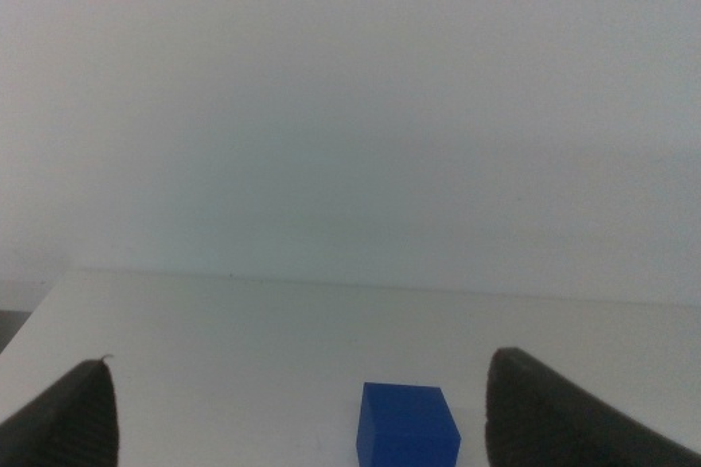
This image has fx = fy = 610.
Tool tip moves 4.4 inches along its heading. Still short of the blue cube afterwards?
yes
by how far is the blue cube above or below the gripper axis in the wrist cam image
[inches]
6.2 inches down
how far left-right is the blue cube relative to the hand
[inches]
2.7 inches to the right
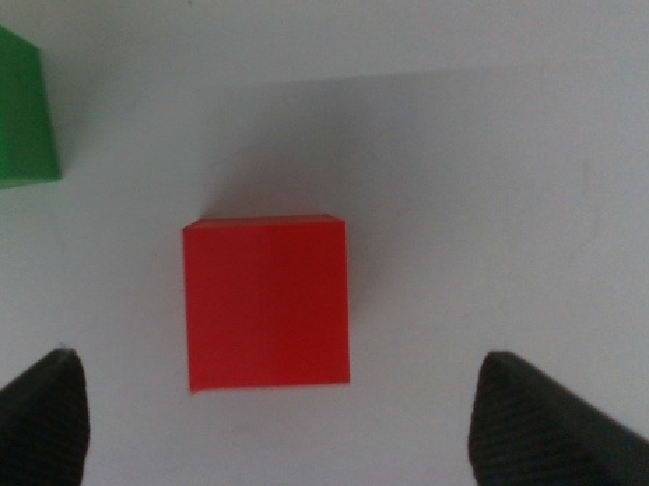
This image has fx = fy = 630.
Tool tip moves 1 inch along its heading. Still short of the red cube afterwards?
yes
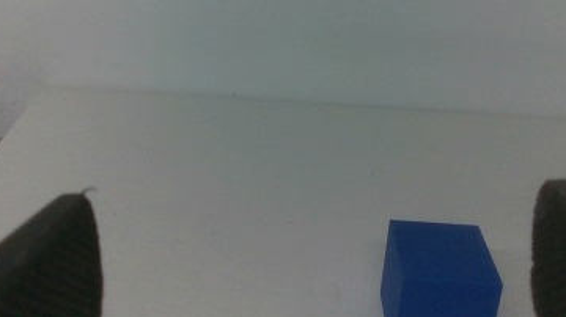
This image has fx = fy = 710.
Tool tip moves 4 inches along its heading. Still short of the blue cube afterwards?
yes
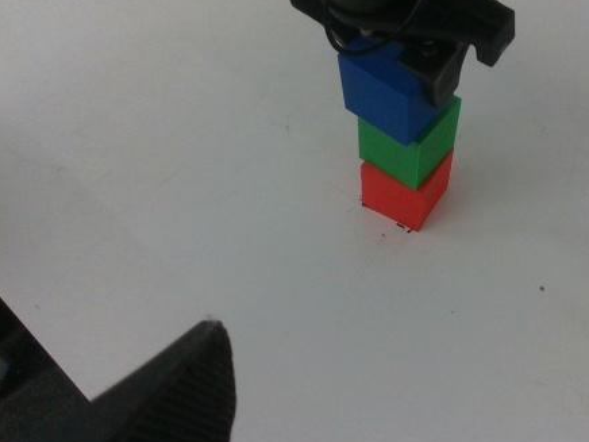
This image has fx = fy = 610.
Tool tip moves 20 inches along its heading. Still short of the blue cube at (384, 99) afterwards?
no
